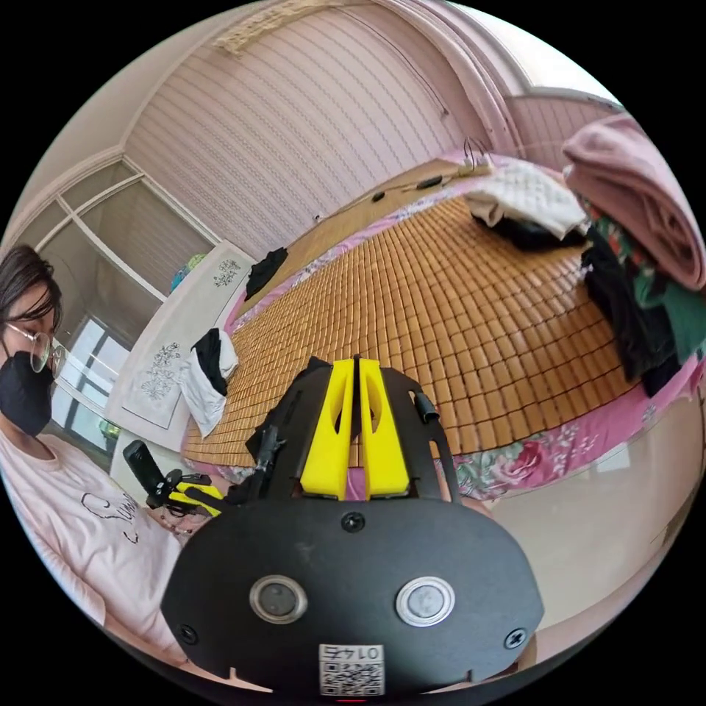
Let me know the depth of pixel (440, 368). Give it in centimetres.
31.4 centimetres
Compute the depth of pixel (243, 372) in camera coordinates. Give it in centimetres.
77.0 centimetres
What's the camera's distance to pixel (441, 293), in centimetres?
38.8 centimetres
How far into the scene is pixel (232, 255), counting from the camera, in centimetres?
153.2 centimetres
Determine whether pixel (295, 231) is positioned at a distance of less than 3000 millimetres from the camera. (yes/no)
yes
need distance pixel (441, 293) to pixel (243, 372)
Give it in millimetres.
764 millimetres
